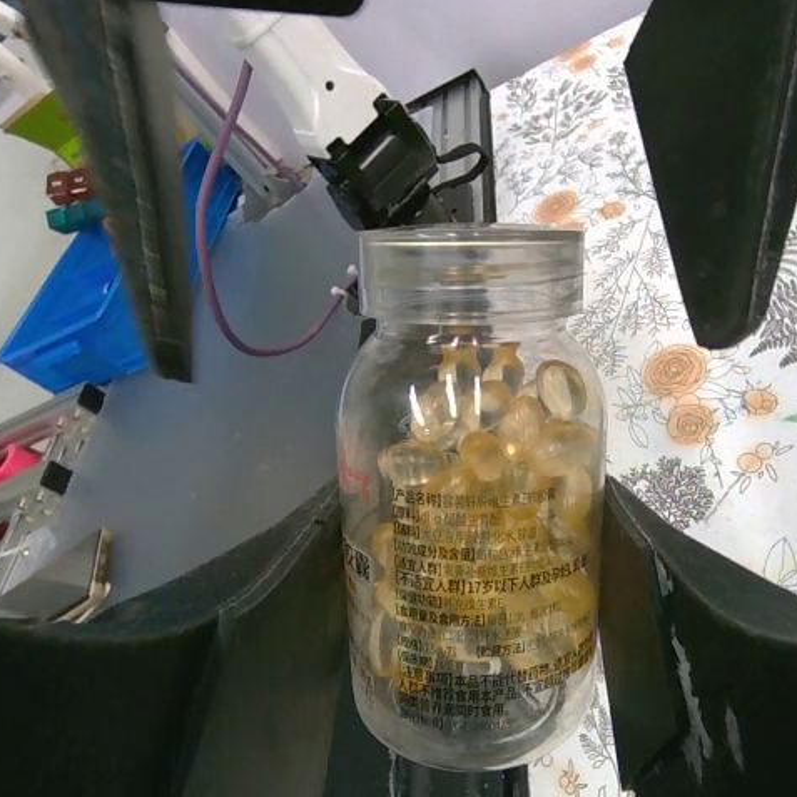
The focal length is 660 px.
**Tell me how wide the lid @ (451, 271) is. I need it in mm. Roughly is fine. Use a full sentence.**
The width of the lid @ (451, 271) is 16 mm.

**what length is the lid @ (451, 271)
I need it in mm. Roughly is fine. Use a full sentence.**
At its longest, the lid @ (451, 271) measures roughly 39 mm.

